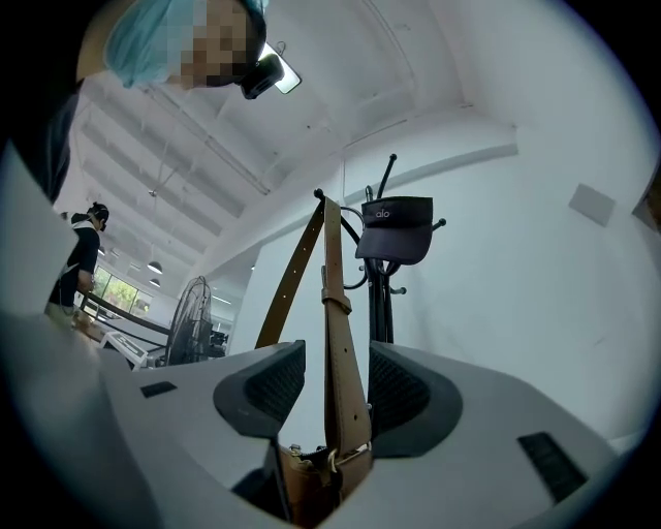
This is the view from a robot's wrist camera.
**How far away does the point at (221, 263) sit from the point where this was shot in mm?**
2228

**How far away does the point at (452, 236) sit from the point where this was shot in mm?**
578

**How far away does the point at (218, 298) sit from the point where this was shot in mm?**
3580

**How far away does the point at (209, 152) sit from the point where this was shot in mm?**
1812

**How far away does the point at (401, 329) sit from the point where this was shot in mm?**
529

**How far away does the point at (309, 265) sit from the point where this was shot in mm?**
1012

